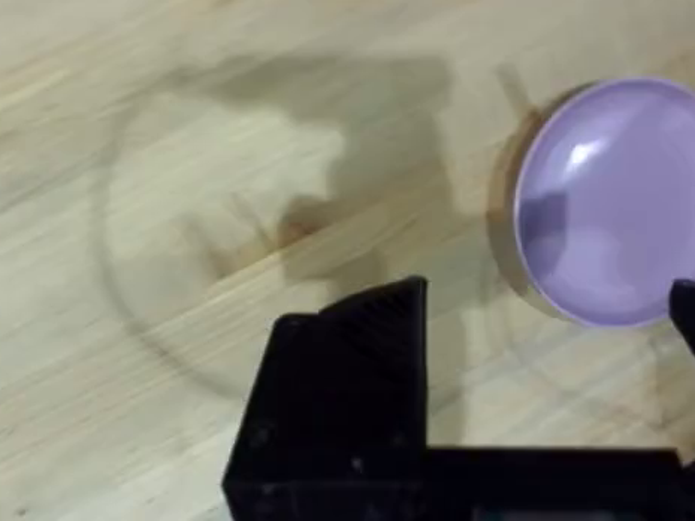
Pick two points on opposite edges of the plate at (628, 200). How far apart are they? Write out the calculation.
Real size ≈ 17.3 cm
Edge pixels: (615, 79), (615, 326)
Size in pixels = 326 - 79 = 247 px
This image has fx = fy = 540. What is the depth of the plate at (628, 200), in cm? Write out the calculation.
Distance = focal length · real size / size in pixels = 540 · 17.3 / 247 = 37.8 cm
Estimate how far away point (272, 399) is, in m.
0.13
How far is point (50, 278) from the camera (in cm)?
32.3
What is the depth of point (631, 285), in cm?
41.3
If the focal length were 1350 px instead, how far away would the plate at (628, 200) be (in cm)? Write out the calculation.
Distance = focal length · real size / size in pixels = 1350 · 17.3 / 247 = 94.6 cm
